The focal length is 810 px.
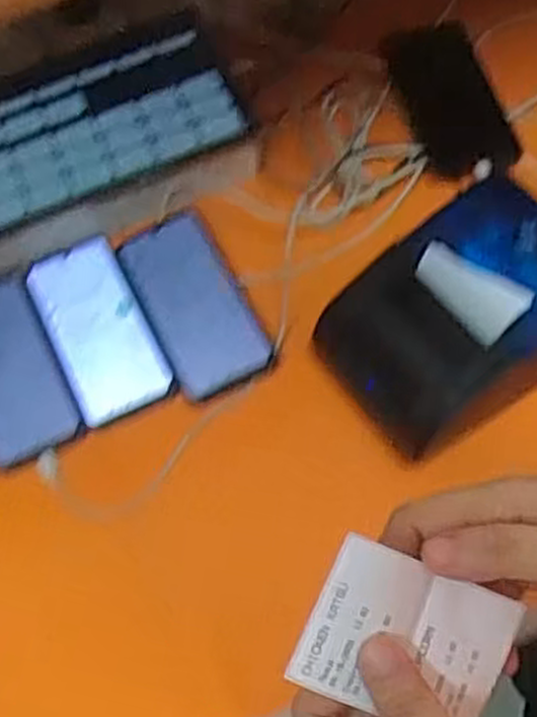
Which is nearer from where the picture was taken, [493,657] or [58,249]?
[493,657]

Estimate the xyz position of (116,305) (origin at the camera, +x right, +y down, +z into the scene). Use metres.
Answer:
(-0.128, -0.044, 0.675)

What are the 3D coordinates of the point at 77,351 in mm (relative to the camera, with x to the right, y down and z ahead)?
(-159, -6, 665)

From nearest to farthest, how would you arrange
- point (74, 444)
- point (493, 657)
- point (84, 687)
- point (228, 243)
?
point (493, 657)
point (84, 687)
point (74, 444)
point (228, 243)

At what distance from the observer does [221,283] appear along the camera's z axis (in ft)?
2.209

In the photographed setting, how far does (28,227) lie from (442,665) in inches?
20.29

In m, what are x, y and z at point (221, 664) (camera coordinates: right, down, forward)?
(-0.035, 0.228, 0.584)

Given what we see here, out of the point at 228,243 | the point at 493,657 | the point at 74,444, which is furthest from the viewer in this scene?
the point at 228,243

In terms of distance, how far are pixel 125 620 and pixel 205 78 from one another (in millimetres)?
465

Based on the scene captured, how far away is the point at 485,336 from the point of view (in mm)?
560

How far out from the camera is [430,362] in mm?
572

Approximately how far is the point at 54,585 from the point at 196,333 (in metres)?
0.225

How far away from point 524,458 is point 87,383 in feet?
1.738

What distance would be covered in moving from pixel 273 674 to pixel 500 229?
35.5cm

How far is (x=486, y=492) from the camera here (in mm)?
344

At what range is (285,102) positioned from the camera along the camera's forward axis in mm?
761

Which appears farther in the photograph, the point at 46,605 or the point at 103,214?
the point at 103,214

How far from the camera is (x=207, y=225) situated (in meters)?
0.697

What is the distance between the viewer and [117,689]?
562 mm

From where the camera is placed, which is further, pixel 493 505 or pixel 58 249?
pixel 58 249

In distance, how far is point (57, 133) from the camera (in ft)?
2.328

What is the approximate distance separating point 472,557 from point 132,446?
35.6cm

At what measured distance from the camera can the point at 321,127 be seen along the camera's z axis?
0.765 m
